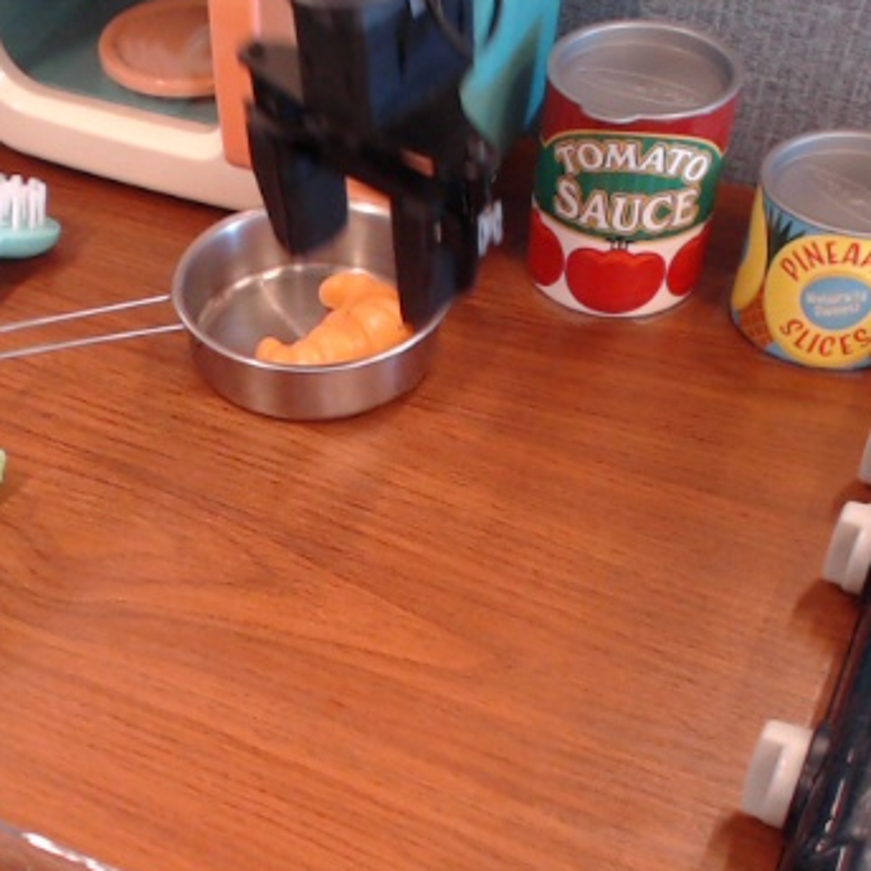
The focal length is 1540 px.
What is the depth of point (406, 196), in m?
0.459
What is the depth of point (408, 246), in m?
0.458
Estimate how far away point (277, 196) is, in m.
0.496
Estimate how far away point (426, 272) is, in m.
0.459
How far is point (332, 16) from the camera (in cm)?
41.3
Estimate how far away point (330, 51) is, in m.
0.433
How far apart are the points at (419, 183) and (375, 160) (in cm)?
1.8
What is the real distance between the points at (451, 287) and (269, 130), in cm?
7.5
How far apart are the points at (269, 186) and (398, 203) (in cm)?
5.1
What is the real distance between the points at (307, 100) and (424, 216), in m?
0.051
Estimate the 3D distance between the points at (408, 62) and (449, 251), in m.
0.055
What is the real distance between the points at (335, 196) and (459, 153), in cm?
8.4
